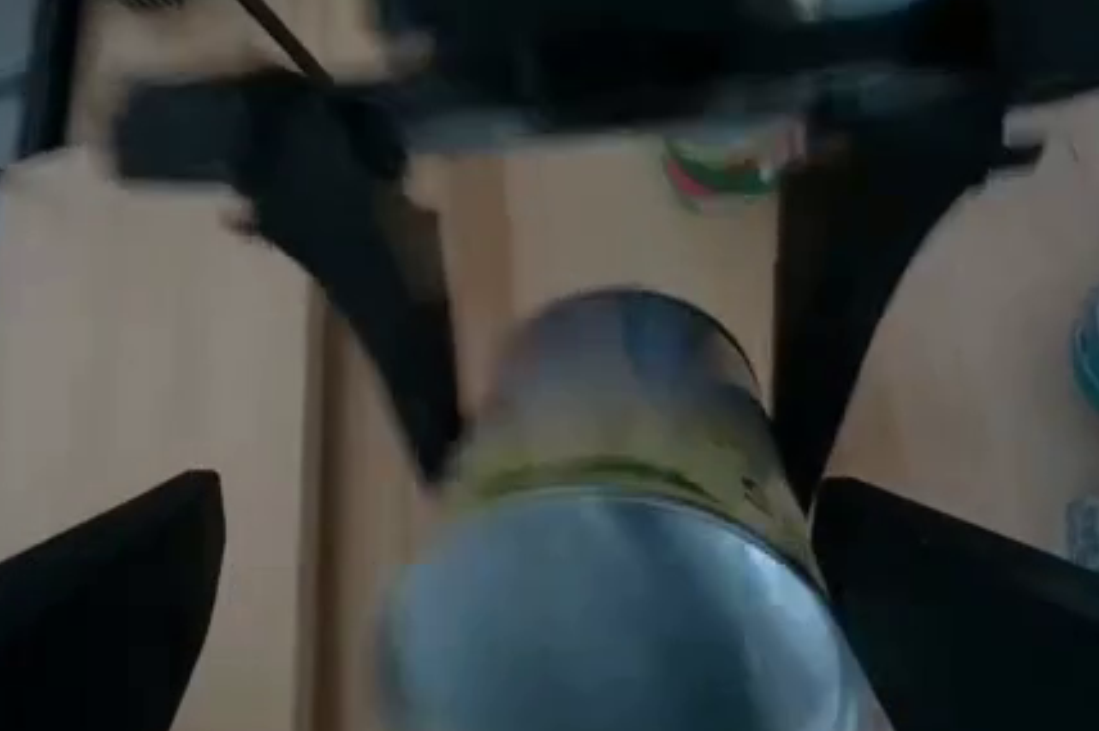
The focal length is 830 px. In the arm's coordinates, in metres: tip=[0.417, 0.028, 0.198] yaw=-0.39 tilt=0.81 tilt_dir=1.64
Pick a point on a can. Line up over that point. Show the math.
Can: pixel (620, 675)
Where the gripper would land: (538, 522)
Offset right in the image ≈ 0.010 m
Offset up in the image ≈ -0.020 m
Image right, in the arm's axes = (cos(yaw), sin(yaw)) = (cos(-0.39), sin(-0.39)) = (0.925, -0.380)
Image up, in the arm's axes = (-sin(yaw), cos(yaw)) = (0.380, 0.925)
Move = offset right × image right + offset up × image up = 0.010 × (0.925, -0.380) + (-0.020) × (0.380, 0.925) = (0.002, -0.022) m
Goal = tip + move = (0.417, 0.028) + (0.002, -0.022) = (0.419, 0.006) m
Length of the move = √(0.002² + (-0.022)²) = 0.022 m
Lined up already (within 0.02 m)? 0.022 ≥ 0.02, so no
